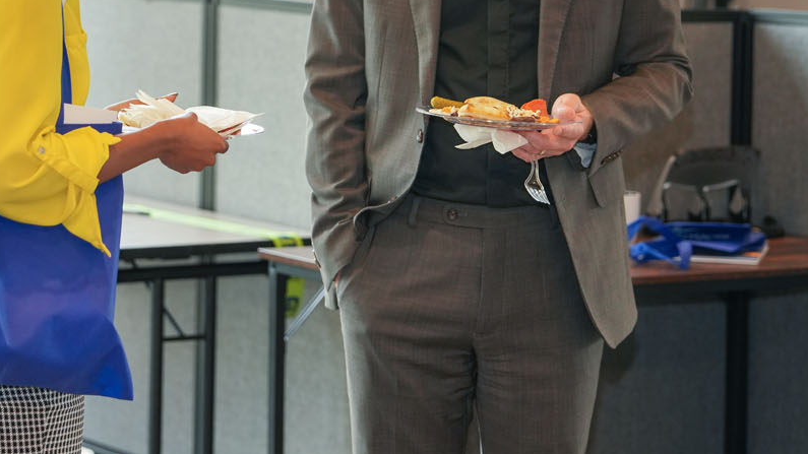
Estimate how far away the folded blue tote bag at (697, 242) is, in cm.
329.1
